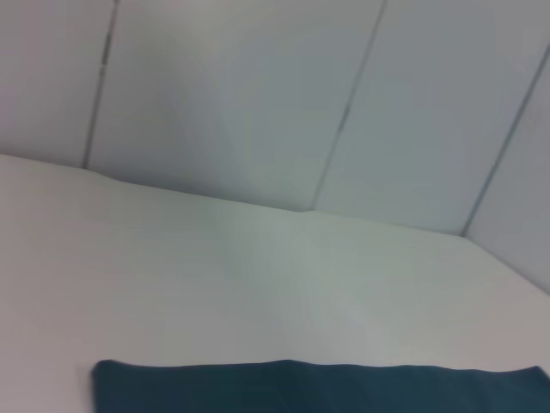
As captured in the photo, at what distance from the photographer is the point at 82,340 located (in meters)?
0.433

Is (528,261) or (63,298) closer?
(63,298)

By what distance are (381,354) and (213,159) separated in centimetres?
42.3

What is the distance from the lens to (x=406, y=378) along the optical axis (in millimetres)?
531

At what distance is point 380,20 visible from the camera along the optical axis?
84.0cm

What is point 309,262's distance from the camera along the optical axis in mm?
723

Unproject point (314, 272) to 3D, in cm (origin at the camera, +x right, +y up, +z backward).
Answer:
(6.1, -8.3, -69.9)

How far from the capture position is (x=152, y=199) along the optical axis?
2.484 ft

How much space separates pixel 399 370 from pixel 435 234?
552mm

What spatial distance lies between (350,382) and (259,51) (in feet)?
1.680

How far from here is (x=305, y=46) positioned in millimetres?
817

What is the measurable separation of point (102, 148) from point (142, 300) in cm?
34.8

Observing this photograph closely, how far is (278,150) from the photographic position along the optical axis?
873mm

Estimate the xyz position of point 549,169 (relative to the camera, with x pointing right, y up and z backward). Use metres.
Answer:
(0.501, 0.072, -0.946)

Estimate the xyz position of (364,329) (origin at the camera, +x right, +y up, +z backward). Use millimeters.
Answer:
(109, -136, -600)

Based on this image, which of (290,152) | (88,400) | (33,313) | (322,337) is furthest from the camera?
(290,152)

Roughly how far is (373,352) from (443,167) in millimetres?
547

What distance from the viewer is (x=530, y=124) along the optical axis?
98.7 cm

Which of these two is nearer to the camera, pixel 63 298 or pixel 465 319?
pixel 63 298

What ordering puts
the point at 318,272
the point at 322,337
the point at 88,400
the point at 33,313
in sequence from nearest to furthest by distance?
the point at 88,400
the point at 33,313
the point at 322,337
the point at 318,272

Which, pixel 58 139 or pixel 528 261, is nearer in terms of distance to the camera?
pixel 58 139

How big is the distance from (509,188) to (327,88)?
0.425 meters

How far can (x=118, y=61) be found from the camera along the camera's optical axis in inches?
29.16
